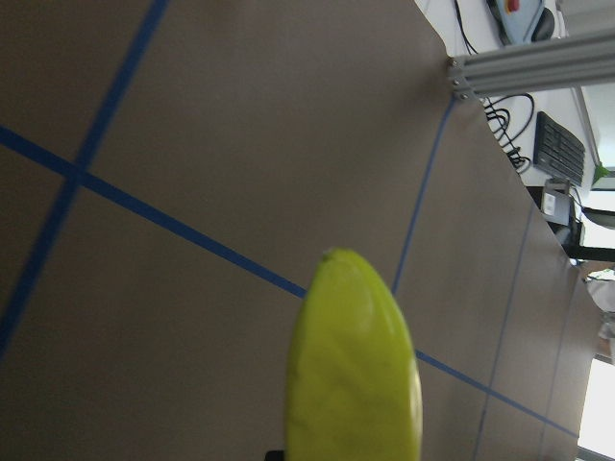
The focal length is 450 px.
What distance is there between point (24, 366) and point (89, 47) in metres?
0.217

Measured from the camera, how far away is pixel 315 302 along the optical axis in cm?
12.8

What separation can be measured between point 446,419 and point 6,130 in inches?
28.09

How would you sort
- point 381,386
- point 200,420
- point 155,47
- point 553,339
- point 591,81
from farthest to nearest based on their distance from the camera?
1. point 553,339
2. point 591,81
3. point 200,420
4. point 155,47
5. point 381,386

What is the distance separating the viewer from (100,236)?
31.8 cm

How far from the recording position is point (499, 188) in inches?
31.61

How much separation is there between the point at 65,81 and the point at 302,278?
0.274m

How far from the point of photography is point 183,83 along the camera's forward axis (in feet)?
1.158

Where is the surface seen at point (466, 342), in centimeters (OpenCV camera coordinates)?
(26.9, 18.7, 75.6)

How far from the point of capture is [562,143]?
1.342 meters

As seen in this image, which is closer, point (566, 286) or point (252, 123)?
point (252, 123)

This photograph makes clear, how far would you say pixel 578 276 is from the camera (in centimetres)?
122.0

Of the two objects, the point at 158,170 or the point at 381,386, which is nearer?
the point at 381,386

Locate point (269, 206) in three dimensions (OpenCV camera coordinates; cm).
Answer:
(-3.6, -2.5, 42.7)

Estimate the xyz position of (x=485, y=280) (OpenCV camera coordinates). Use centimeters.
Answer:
(31.6, 8.6, 79.1)

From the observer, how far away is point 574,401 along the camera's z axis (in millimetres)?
1293

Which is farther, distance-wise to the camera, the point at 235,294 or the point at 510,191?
the point at 510,191

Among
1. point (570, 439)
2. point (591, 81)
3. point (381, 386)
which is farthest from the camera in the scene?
point (570, 439)

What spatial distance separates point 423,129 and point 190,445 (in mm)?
471

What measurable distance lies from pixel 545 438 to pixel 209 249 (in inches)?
44.05

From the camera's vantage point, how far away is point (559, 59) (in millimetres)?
538

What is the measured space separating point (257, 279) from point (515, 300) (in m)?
0.672

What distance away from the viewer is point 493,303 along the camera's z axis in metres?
0.822
